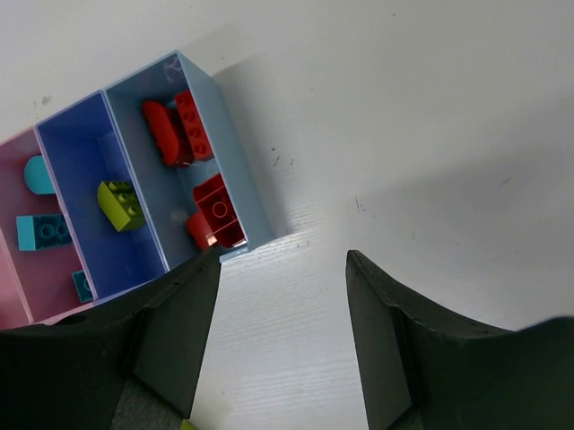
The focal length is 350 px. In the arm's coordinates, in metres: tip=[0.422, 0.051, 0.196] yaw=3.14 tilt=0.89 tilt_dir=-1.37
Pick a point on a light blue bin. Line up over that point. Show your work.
Light blue bin: pixel (235, 152)
Spot straight below the gripper: (336, 232)
Gap right in the image ≈ -0.088 m
Gap up in the image ≈ 0.072 m
Image right, in the arm's axes = (cos(yaw), sin(yaw)) = (cos(3.14), sin(3.14)) = (-1.000, 0.002)
Image up, in the arm's axes = (-sin(yaw), cos(yaw)) = (-0.002, -1.000)
Move = gap right × image right + gap up × image up = -0.088 × (-1.000, 0.002) + 0.072 × (-0.002, -1.000) = (0.088, -0.072) m
New position = tip + move = (0.422, 0.051) + (0.088, -0.072) = (0.510, -0.021) m
Length of the move = √(0.088² + (-0.072)²) = 0.114 m
Lined up to begin with (within 0.02 m)? 0.114 ≥ 0.02, so no
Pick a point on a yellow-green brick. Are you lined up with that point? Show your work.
Yellow-green brick: pixel (121, 204)
Spot straight below the gripper: (336, 232)
Gap right in the image ≈ -0.198 m
Gap up in the image ≈ 0.026 m
Image right, in the arm's axes = (cos(yaw), sin(yaw)) = (cos(3.14), sin(3.14)) = (-1.000, 0.002)
Image up, in the arm's axes = (-sin(yaw), cos(yaw)) = (-0.002, -1.000)
Move = gap right × image right + gap up × image up = -0.198 × (-1.000, 0.002) + 0.026 × (-0.002, -1.000) = (0.198, -0.026) m
New position = tip + move = (0.422, 0.051) + (0.198, -0.026) = (0.620, 0.025) m
Length of the move = √(0.198² + (-0.026)²) = 0.200 m
Lined up (within 0.02 m)? 0.200 ≥ 0.02, so no
